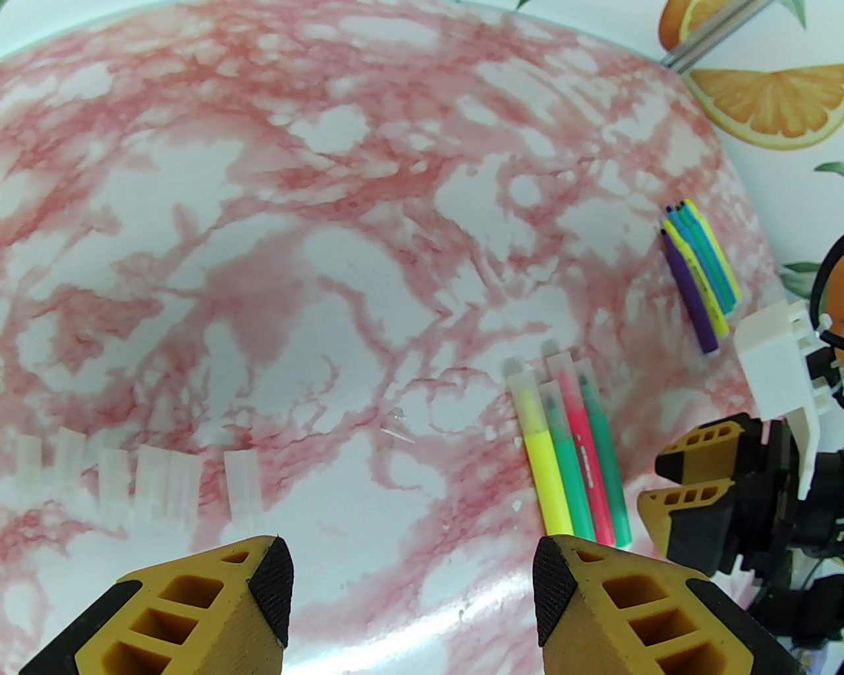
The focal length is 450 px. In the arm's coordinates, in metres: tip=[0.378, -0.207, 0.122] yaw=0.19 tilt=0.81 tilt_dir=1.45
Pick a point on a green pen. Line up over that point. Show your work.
Green pen: pixel (552, 399)
Going straight down, the gripper lands at: (310, 503)
Error right in the image ≈ 0.132 m
Error up in the image ≈ 0.054 m
Image right, in the arm's axes = (cos(yaw), sin(yaw)) = (cos(0.19), sin(0.19)) = (0.982, 0.189)
Image up, in the arm's axes = (-sin(yaw), cos(yaw)) = (-0.189, 0.982)
Move = error right · image right + error up · image up = 0.132 · (0.982, 0.189) + 0.054 · (-0.189, 0.982) = (0.119, 0.078) m
New position = tip + move = (0.378, -0.207) + (0.119, 0.078) = (0.497, -0.129) m
Distance to move = √(0.119² + 0.078²) = 0.142 m
Lined up before moving (within 0.02 m)? 0.142 ≥ 0.02, so no
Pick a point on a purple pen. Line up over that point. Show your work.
Purple pen: pixel (681, 273)
Going straight down, the gripper lands at: (310, 503)
Error right in the image ≈ 0.296 m
Error up in the image ≈ 0.165 m
Image right, in the arm's axes = (cos(yaw), sin(yaw)) = (cos(0.19), sin(0.19)) = (0.982, 0.189)
Image up, in the arm's axes = (-sin(yaw), cos(yaw)) = (-0.189, 0.982)
Move = error right · image right + error up · image up = 0.296 · (0.982, 0.189) + 0.165 · (-0.189, 0.982) = (0.259, 0.218) m
New position = tip + move = (0.378, -0.207) + (0.259, 0.218) = (0.637, 0.011) m
Distance to move = √(0.259² + 0.218²) = 0.339 m
Lined up before moving (within 0.02 m)? 0.339 ≥ 0.02, so no
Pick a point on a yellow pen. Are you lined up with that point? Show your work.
Yellow pen: pixel (719, 324)
Going straight down, the gripper lands at: (310, 503)
Error right in the image ≈ 0.346 m
Error up in the image ≈ 0.124 m
Image right, in the arm's axes = (cos(yaw), sin(yaw)) = (cos(0.19), sin(0.19)) = (0.982, 0.189)
Image up, in the arm's axes = (-sin(yaw), cos(yaw)) = (-0.189, 0.982)
Move = error right · image right + error up · image up = 0.346 · (0.982, 0.189) + 0.124 · (-0.189, 0.982) = (0.316, 0.187) m
New position = tip + move = (0.378, -0.207) + (0.316, 0.187) = (0.694, -0.020) m
Distance to move = √(0.316² + 0.187²) = 0.367 m
Lined up (within 0.02 m)? 0.367 ≥ 0.02, so no
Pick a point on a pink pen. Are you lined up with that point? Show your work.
Pink pen: pixel (561, 364)
Going straight down, the gripper lands at: (310, 503)
Error right in the image ≈ 0.142 m
Error up in the image ≈ 0.077 m
Image right, in the arm's axes = (cos(yaw), sin(yaw)) = (cos(0.19), sin(0.19)) = (0.982, 0.189)
Image up, in the arm's axes = (-sin(yaw), cos(yaw)) = (-0.189, 0.982)
Move = error right · image right + error up · image up = 0.142 · (0.982, 0.189) + 0.077 · (-0.189, 0.982) = (0.125, 0.102) m
New position = tip + move = (0.378, -0.207) + (0.125, 0.102) = (0.503, -0.105) m
Distance to move = √(0.125² + 0.102²) = 0.161 m
Lined up (within 0.02 m)? 0.161 ≥ 0.02, so no
